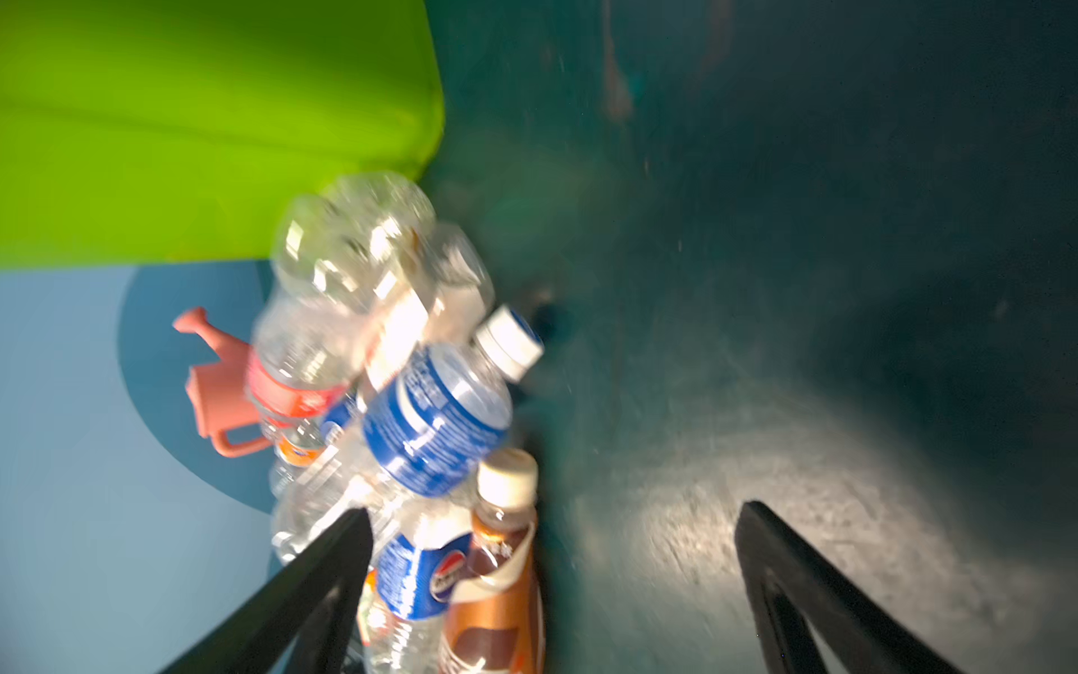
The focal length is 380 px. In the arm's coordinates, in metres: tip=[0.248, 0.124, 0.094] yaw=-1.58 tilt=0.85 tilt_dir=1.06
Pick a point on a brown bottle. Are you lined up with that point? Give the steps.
Brown bottle: pixel (492, 635)
Going straight down, the gripper lands at: (681, 426)
Gap right in the picture ≈ -0.073 m
Gap up in the picture ≈ -0.107 m
Picture right, in the arm's axes = (cos(yaw), sin(yaw)) = (cos(-1.58), sin(-1.58)) = (-0.009, -1.000)
Picture up, in the arm's axes = (-sin(yaw), cos(yaw)) = (1.000, -0.009)
Move = gap right × picture right + gap up × picture up = -0.073 × (-0.009, -1.000) + (-0.107) × (1.000, -0.009) = (-0.106, 0.074) m
New position = tip + move = (0.248, 0.124) + (-0.106, 0.074) = (0.142, 0.198) m
Distance to move = √((-0.106)² + 0.074²) = 0.129 m
Lined up (within 0.02 m)? 0.129 ≥ 0.02, so no
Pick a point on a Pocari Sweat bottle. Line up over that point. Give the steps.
Pocari Sweat bottle: pixel (435, 422)
Going straight down, the gripper lands at: (681, 426)
Gap right in the picture ≈ -0.085 m
Gap up in the picture ≈ -0.004 m
Picture right, in the arm's axes = (cos(yaw), sin(yaw)) = (cos(-1.58), sin(-1.58)) = (-0.009, -1.000)
Picture up, in the arm's axes = (-sin(yaw), cos(yaw)) = (1.000, -0.009)
Move = gap right × picture right + gap up × picture up = -0.085 × (-0.009, -1.000) + (-0.004) × (1.000, -0.009) = (-0.003, 0.085) m
New position = tip + move = (0.248, 0.124) + (-0.003, 0.085) = (0.245, 0.209) m
Distance to move = √((-0.003)² + 0.085²) = 0.085 m
Lined up to begin with (within 0.02 m)? 0.085 ≥ 0.02, so no
